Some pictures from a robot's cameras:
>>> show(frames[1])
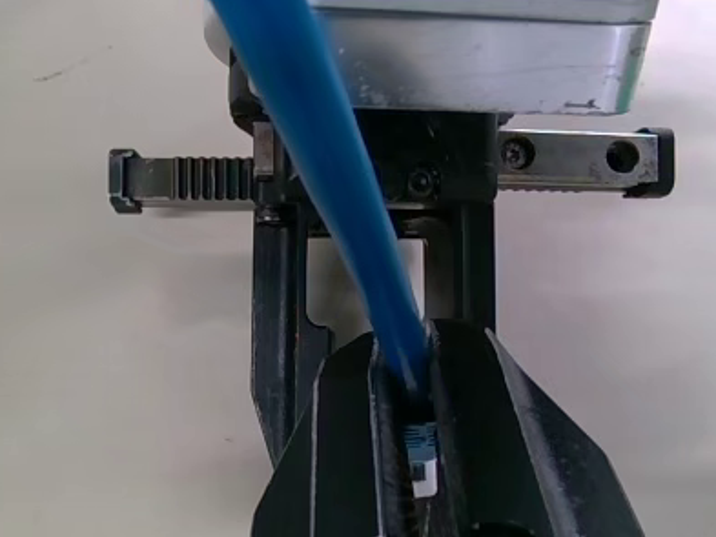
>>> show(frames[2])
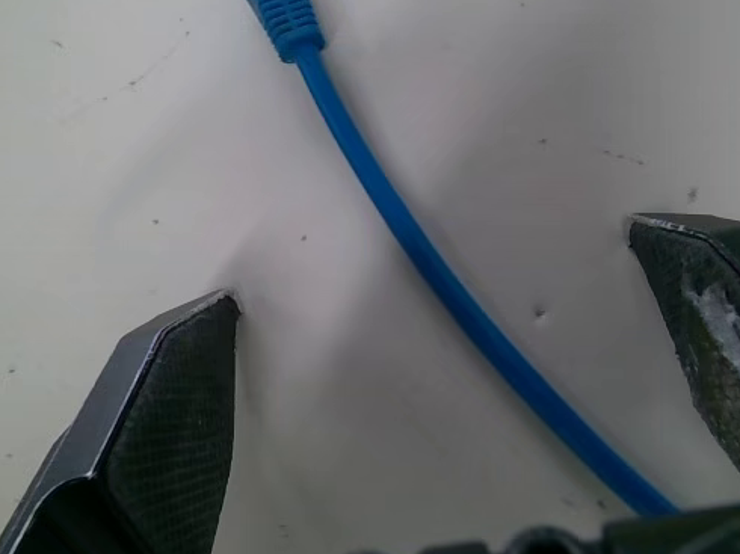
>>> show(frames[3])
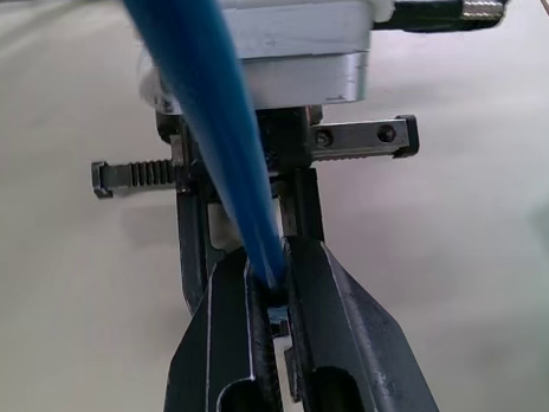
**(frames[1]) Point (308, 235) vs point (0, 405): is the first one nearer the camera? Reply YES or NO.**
YES.

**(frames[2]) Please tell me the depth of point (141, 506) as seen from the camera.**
About 67 mm.

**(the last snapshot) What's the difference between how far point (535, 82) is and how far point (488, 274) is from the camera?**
About 43 mm.

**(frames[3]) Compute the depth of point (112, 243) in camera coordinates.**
About 198 mm.

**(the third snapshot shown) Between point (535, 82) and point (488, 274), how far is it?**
About 107 mm.

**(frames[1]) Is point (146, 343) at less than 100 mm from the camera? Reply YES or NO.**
NO.

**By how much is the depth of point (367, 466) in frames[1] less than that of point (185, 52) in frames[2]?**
46 mm.

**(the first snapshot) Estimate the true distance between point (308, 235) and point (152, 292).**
About 70 mm.

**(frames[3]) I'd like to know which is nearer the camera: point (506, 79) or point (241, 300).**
Point (241, 300).

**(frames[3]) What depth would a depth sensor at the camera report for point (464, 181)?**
About 218 mm.

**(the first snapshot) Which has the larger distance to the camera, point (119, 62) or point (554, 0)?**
Point (119, 62).

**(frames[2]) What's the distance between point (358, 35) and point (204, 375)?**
About 68 mm.

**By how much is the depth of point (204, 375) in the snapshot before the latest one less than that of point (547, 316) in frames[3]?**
116 mm.

